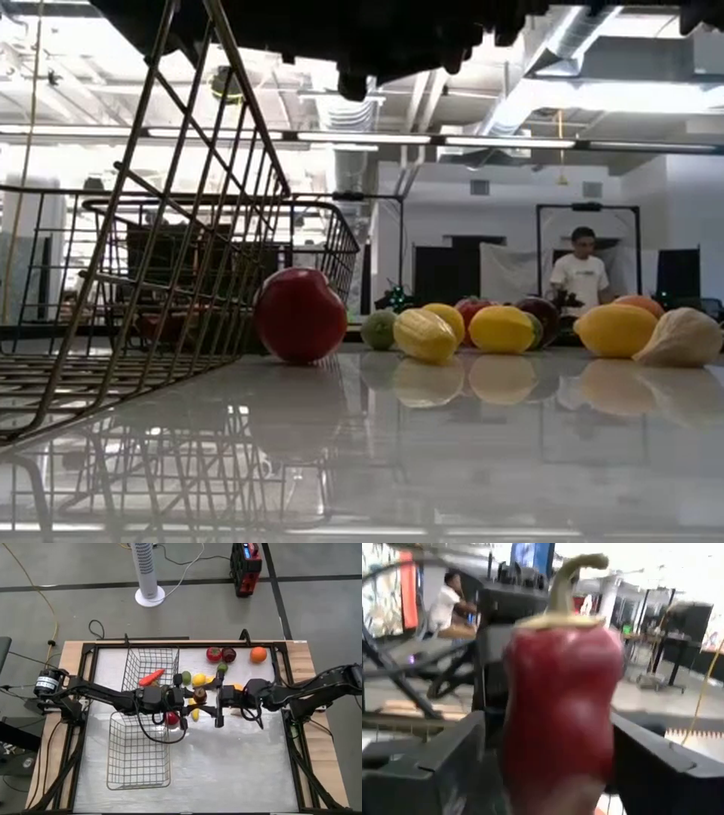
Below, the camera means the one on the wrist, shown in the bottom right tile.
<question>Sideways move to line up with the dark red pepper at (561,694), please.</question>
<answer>right 0.3 centimeters</answer>
